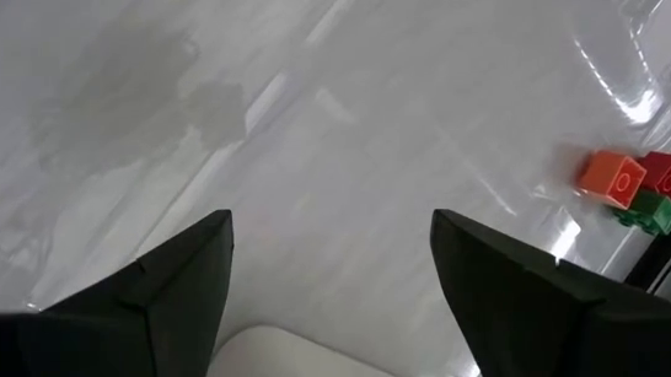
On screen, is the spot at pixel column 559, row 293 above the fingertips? No.
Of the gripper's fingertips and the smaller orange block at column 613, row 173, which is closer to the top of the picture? The smaller orange block at column 613, row 173 is nearer the top of the picture than the gripper's fingertips.
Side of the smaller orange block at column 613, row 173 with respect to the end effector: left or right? The answer is right.
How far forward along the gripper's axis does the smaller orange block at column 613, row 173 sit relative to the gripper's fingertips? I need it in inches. 6.5 in.
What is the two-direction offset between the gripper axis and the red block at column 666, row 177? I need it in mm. The alignment correction needed for the red block at column 666, row 177 in the tool frame is 273 mm right and 63 mm down.
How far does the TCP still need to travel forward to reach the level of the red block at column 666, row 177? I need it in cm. Roughly 18.5 cm ahead of the tips.
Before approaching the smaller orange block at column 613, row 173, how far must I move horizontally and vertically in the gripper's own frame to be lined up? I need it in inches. Move the gripper 8.5 in right and 2.0 in down.
